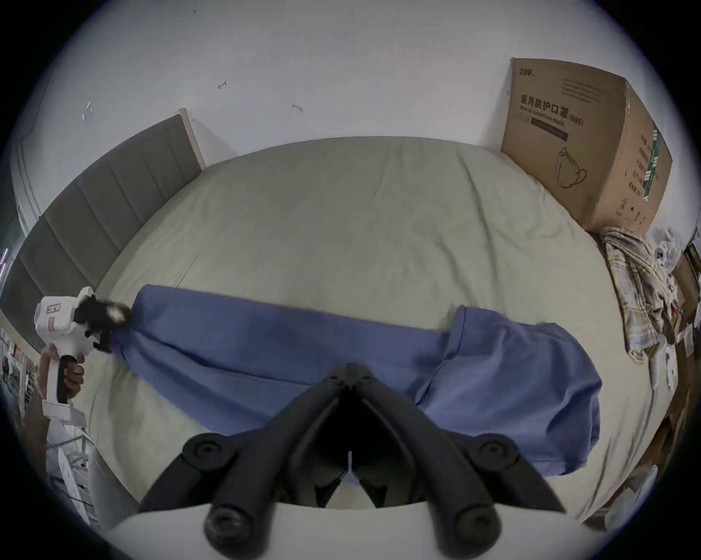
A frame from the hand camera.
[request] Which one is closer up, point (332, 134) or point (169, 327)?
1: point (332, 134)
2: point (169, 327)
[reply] 2: point (169, 327)
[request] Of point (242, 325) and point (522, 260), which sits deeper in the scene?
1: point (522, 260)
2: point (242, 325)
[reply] 1: point (522, 260)
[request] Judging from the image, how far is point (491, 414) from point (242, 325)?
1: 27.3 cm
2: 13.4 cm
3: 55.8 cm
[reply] 1: 27.3 cm
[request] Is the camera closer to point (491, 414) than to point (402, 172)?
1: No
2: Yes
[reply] 2: Yes
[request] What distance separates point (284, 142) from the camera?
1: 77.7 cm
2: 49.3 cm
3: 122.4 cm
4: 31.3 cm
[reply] 1: 77.7 cm
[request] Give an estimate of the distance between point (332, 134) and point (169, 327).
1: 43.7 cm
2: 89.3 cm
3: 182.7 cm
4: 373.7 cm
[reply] 2: 89.3 cm
